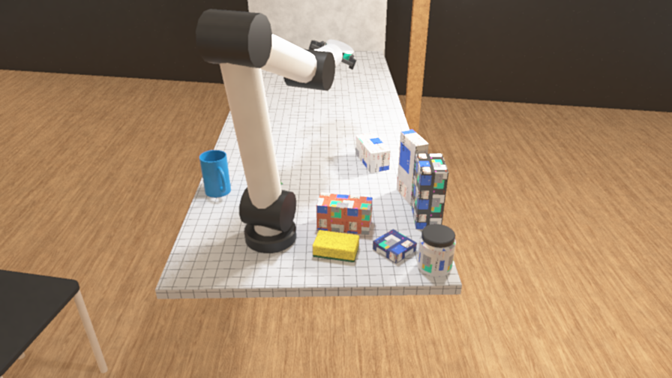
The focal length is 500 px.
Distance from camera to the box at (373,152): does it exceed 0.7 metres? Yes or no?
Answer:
yes
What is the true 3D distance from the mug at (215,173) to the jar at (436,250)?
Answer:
0.64 metres
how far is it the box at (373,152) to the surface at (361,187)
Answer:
0.12 metres
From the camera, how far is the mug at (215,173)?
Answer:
1.37 metres
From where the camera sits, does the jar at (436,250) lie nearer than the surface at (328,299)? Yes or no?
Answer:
yes
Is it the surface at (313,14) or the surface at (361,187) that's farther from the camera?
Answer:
the surface at (313,14)
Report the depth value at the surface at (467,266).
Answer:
2.59 metres
